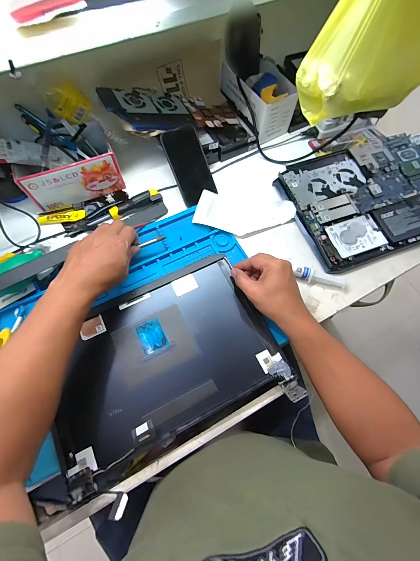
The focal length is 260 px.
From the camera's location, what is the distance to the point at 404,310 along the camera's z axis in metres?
1.196

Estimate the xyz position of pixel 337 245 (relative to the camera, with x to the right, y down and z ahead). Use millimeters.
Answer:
(241, -65, 482)

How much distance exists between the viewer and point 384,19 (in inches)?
11.07

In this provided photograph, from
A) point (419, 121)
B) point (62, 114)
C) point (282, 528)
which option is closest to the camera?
point (282, 528)

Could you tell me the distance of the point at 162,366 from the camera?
0.413 meters

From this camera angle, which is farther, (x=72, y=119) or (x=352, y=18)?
(x=72, y=119)

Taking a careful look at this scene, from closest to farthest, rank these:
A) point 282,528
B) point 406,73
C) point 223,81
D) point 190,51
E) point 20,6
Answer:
point 282,528, point 20,6, point 406,73, point 190,51, point 223,81

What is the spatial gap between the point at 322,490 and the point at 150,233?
0.462 m

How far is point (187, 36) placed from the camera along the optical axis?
1.677 feet

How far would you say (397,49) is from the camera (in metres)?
0.310

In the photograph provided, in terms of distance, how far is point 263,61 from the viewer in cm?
60.7

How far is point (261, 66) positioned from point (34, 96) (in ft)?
1.628

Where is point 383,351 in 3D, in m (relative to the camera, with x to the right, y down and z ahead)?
(0.819, 0.332, 1.205)

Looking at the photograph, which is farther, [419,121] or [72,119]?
[419,121]

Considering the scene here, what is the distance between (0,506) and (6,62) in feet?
1.536

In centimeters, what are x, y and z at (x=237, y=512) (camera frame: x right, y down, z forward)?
(2.8, 23.9, 26.3)

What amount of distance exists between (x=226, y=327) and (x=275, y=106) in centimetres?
47.6

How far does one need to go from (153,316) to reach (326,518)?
33.0 centimetres

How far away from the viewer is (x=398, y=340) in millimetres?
1194

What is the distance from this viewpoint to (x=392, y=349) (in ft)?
3.915

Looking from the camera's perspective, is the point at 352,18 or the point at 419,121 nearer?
the point at 352,18

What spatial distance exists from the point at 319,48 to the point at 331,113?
7.7 centimetres

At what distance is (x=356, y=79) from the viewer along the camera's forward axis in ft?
1.061
